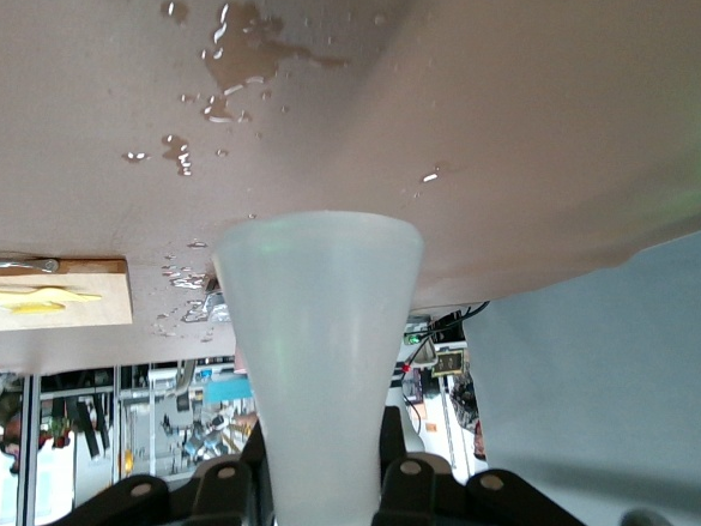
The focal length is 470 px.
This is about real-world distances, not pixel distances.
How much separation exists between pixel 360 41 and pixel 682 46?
18.3 cm

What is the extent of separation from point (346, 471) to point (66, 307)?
613 millimetres

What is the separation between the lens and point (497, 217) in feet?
1.68

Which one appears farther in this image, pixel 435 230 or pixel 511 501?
pixel 435 230

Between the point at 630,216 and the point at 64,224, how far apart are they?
62.0 centimetres

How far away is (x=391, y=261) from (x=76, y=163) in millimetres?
260

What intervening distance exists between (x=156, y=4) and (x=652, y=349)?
161.1cm

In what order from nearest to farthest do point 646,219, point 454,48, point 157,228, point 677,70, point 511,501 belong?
1. point 511,501
2. point 454,48
3. point 677,70
4. point 157,228
5. point 646,219

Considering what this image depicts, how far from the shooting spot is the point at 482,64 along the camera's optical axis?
0.25 m

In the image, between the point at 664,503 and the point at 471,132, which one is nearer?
the point at 471,132

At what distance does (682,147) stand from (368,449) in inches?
15.84

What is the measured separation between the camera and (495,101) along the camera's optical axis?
0.929 ft

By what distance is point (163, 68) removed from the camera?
8.82 inches

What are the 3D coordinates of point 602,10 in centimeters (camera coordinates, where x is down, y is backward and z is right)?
(-12.1, -21.6, 12.1)

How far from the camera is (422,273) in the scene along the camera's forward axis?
0.77 meters

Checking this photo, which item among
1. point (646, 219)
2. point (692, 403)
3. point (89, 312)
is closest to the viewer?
point (646, 219)

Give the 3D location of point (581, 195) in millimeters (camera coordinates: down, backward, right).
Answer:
(-70, -476, 242)

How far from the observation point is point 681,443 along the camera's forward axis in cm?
131.9

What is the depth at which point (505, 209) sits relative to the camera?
0.49 metres

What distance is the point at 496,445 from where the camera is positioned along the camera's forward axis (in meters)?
2.09

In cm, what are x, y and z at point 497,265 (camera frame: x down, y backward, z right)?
(0.4, -76.9, 24.7)

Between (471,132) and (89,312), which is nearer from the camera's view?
(471,132)

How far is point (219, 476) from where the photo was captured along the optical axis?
0.12m
